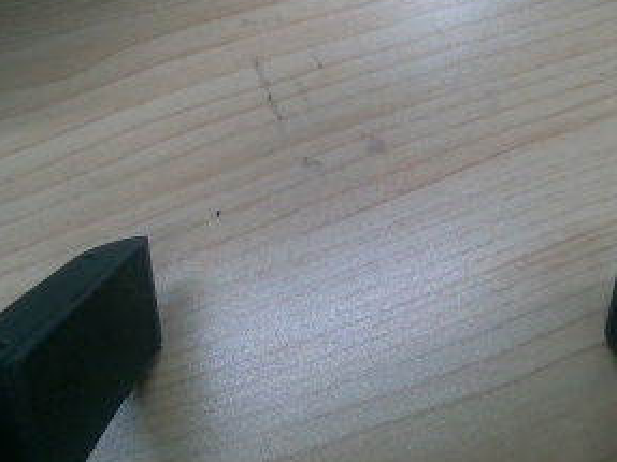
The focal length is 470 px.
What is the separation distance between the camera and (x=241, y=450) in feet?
0.315

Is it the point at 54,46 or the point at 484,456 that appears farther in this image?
the point at 54,46

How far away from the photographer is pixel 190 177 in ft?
0.400

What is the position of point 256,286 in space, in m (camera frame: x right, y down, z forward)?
(-0.012, 0.013, 0.109)

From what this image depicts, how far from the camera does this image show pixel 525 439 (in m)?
0.093

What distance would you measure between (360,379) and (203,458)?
36 mm

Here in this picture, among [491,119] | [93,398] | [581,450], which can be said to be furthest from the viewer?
[491,119]

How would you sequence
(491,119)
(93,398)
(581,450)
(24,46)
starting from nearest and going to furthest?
(93,398)
(581,450)
(491,119)
(24,46)

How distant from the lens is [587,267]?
106 mm

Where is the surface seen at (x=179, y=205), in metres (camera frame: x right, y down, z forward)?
(-0.032, -0.006, 0.119)

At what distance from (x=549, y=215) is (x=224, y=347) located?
83mm

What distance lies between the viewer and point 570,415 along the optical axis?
0.094 metres

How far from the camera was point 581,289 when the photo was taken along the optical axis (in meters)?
0.104

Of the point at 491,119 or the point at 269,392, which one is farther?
the point at 491,119

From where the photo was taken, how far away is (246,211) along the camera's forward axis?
0.384ft

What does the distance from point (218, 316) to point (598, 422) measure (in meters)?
0.084

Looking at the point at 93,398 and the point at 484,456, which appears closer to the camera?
the point at 93,398

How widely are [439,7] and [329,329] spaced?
0.105 m

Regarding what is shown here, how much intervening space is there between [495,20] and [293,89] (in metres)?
0.066

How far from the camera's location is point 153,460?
3.79 inches

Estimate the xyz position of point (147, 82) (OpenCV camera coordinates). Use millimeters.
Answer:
(-46, -43, 136)

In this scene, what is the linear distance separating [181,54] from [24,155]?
5.1 centimetres

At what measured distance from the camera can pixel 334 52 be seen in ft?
0.447
